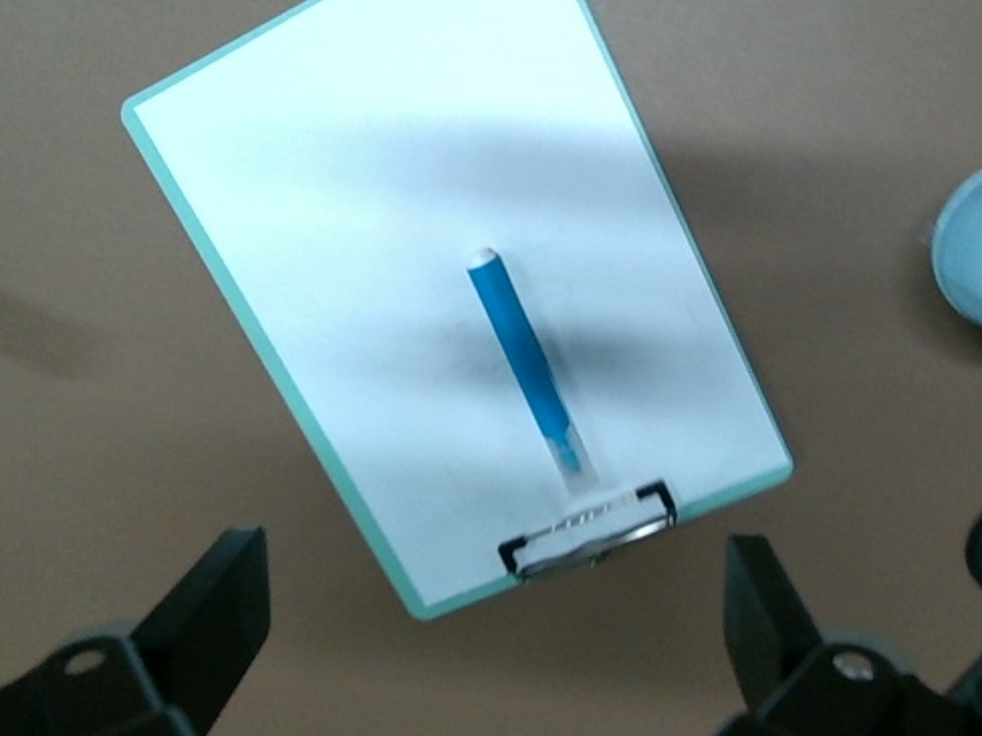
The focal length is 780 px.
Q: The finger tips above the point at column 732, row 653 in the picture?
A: Yes.
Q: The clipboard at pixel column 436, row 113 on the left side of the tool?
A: yes
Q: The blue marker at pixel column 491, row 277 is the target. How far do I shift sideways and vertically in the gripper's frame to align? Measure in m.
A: It's 0.017 m left and 0.032 m up.
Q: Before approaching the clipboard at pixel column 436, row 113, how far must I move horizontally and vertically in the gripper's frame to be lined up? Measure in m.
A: Move the gripper 0.043 m left and 0.108 m up.
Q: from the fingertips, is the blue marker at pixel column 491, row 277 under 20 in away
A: yes
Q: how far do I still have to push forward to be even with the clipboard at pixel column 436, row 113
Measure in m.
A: 0.215 m along the approach axis.
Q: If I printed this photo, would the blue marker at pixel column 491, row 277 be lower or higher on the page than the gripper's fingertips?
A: The blue marker at pixel column 491, row 277 is higher in the photo.
